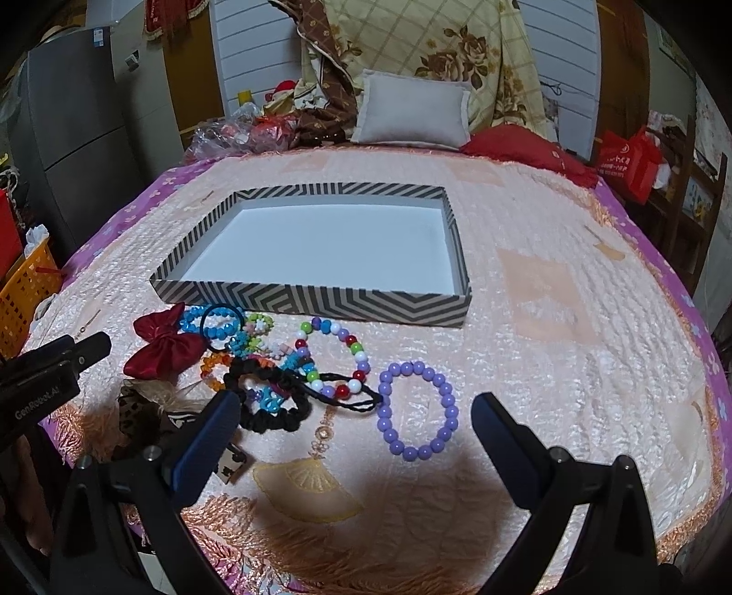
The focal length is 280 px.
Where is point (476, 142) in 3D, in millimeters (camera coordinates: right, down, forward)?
(375, -521, 679)

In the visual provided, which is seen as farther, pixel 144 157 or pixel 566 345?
pixel 144 157

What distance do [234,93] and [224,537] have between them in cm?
153.1

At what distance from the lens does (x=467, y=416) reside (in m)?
0.17

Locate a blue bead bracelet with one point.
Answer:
(201, 321)

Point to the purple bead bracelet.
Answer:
(417, 412)

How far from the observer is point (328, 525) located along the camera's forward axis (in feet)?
0.43

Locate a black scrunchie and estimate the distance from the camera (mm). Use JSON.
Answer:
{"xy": [268, 419], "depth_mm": 178}

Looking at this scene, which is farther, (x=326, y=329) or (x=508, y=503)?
(x=326, y=329)

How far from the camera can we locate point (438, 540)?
11.9 cm

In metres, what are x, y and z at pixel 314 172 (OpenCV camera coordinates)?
(-0.083, -0.298, 0.538)

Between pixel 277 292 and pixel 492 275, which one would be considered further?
pixel 492 275

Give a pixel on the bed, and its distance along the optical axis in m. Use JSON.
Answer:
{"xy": [549, 238], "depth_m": 0.327}

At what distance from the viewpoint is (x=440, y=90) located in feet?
2.51

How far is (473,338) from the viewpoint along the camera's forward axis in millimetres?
221

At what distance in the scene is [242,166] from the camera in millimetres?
643

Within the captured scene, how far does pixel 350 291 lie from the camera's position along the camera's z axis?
214 millimetres

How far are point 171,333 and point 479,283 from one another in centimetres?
31.1

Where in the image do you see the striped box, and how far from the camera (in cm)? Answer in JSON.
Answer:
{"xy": [320, 300], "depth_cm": 22.8}

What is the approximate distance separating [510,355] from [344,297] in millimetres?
147

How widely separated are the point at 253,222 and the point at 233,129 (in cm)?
81.0

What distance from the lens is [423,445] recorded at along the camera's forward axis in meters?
0.16

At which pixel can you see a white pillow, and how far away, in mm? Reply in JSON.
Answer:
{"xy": [412, 108], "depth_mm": 775}
